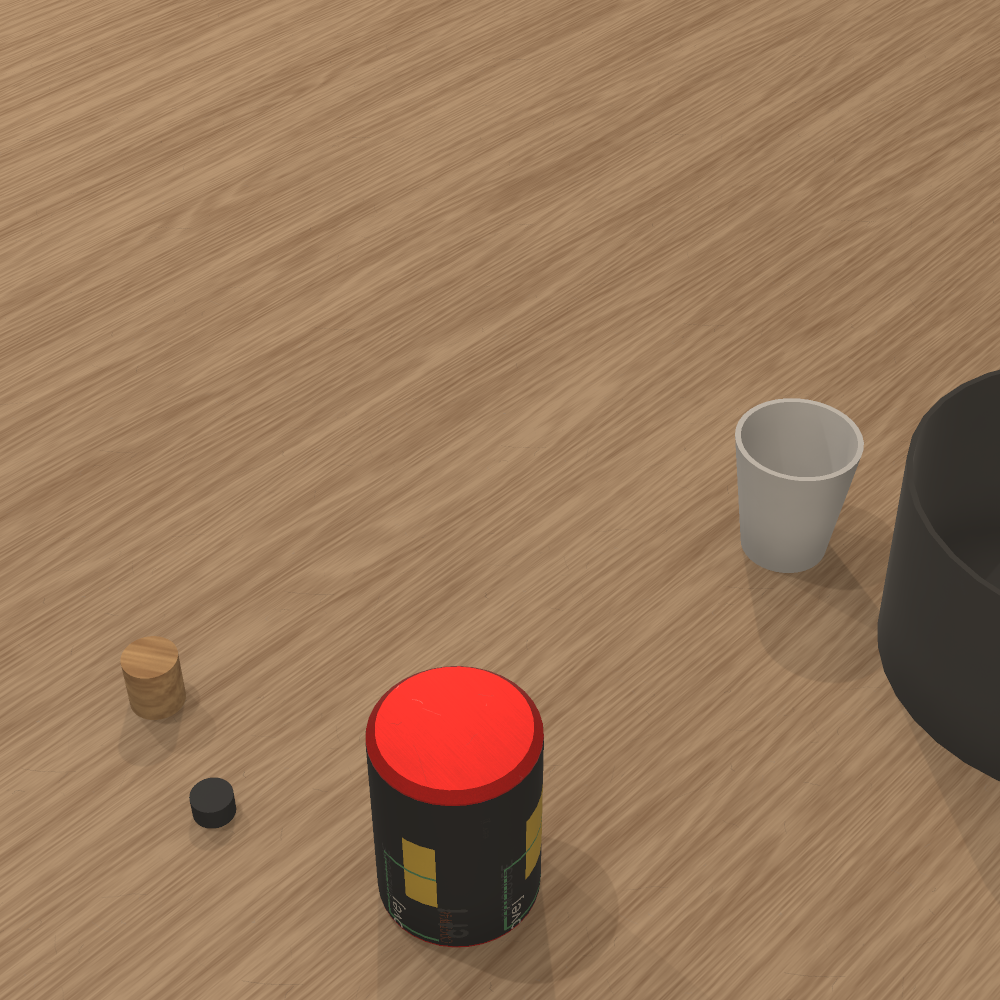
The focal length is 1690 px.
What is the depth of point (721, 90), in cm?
131.0
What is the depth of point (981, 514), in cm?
93.2
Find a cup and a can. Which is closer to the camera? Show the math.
Cup: pixel (786, 504), depth ~ 87.8 cm
Can: pixel (456, 804), depth ~ 67.6 cm
Comparison: 67.6 < 87.8
Answer: can
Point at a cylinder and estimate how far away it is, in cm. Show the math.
Pixel: (153, 677)
Edges: (145, 637), (161, 718)
Apparent size = sqrt((161 - 145)**2 + (718 - 637)**2) = 83 px
Physical size ~ 4.1 cm
Depth = focal length * physical size / apparent size = 1690 * 4.1 / 83 = 83.5 cm
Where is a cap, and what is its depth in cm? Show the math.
Pixel: (212, 803)
Edges: (208, 778), (217, 827)
Apparent size = sqrt((217 - 208)**2 + (827 - 778)**2) = 50 px
Physical size ~ 2.4 cm
Depth = focal length * physical size / apparent size = 1690 * 2.4 / 50 = 81.1 cm
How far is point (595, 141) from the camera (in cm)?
125.4
